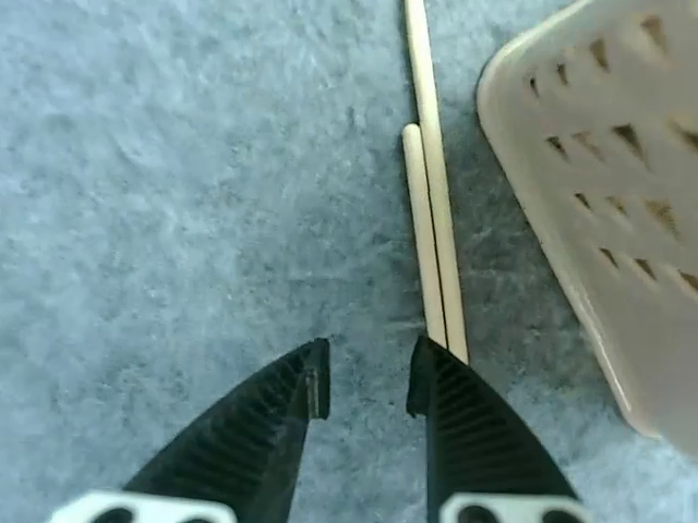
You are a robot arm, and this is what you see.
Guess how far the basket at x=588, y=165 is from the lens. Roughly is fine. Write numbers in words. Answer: Eleven centimetres.
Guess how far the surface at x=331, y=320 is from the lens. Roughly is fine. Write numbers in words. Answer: Sixteen centimetres.
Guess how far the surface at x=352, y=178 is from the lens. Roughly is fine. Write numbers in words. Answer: Fifteen centimetres.
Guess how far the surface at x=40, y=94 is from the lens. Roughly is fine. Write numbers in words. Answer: Fourteen centimetres.
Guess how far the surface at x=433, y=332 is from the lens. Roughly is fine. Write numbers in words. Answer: Sixteen centimetres.
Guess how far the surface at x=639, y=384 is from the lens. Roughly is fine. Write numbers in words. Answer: Fifteen centimetres.
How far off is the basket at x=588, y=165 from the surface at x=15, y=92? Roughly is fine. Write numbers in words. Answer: Sixteen centimetres.
